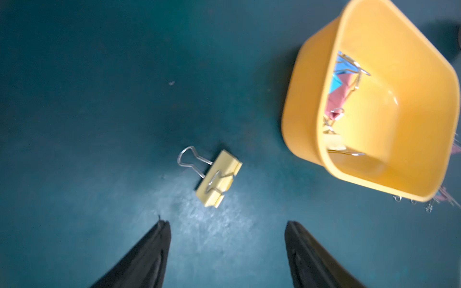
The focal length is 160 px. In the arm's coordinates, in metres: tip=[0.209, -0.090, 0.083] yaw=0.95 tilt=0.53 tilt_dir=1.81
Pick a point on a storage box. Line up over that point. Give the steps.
Storage box: pixel (312, 112)
Going straight down, the gripper lands at: (203, 188)
Error right in the image ≈ 0.084 m
Error up in the image ≈ 0.069 m
Image right, in the arm's axes = (cos(yaw), sin(yaw)) = (cos(0.95), sin(0.95)) = (0.582, 0.813)
Image up, in the arm's axes = (-sin(yaw), cos(yaw)) = (-0.813, 0.582)
Move = error right × image right + error up × image up = 0.084 × (0.582, 0.813) + 0.069 × (-0.813, 0.582) = (-0.007, 0.108) m
Target = tip + move = (0.209, -0.090) + (-0.007, 0.108) = (0.202, 0.018) m
Distance to move = √((-0.007)² + 0.108²) = 0.108 m
Lined up already (within 0.02 m)? 0.108 ≥ 0.02, so no
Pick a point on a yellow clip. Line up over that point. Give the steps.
Yellow clip: pixel (220, 178)
Going straight down, the gripper lands at: (203, 188)
Error right in the image ≈ 0.015 m
Error up in the image ≈ 0.010 m
Image right, in the arm's axes = (cos(yaw), sin(yaw)) = (cos(0.95), sin(0.95)) = (0.582, 0.813)
Image up, in the arm's axes = (-sin(yaw), cos(yaw)) = (-0.813, 0.582)
Move = error right × image right + error up × image up = 0.015 × (0.582, 0.813) + 0.010 × (-0.813, 0.582) = (0.001, 0.018) m
Target = tip + move = (0.209, -0.090) + (0.001, 0.018) = (0.210, -0.072) m
Distance to move = √(0.001² + 0.018²) = 0.018 m
Lined up already (within 0.02 m)? 0.018 < 0.02, so yes
